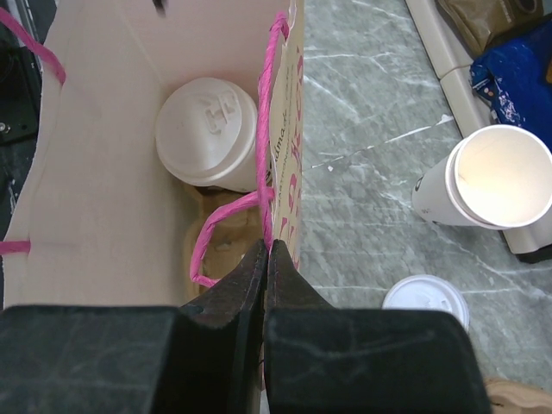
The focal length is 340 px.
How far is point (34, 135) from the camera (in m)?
0.401
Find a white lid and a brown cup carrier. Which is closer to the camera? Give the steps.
White lid: pixel (428, 292), depth: about 38.1 cm
Brown cup carrier: pixel (511, 397), depth: about 32.2 cm
Comparison: 32.2 < 38.1
Answer: brown cup carrier
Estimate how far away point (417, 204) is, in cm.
38.8
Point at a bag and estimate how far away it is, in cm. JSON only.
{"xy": [102, 222], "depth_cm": 20.2}
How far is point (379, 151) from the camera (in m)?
0.414
